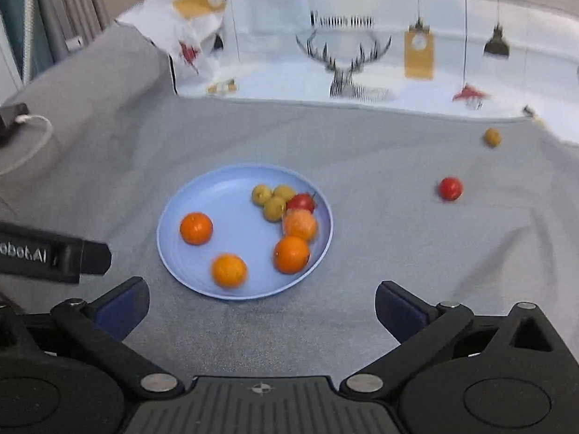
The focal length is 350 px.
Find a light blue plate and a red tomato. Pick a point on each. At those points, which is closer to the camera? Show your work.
Light blue plate: at (220, 192), depth ≈ 44.2 cm
Red tomato: at (451, 188), depth ≈ 39.3 cm
Depths: 39.3 < 44.2
Answer: red tomato
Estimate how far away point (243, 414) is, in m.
0.049
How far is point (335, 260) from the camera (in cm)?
36.1
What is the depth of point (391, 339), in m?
0.282
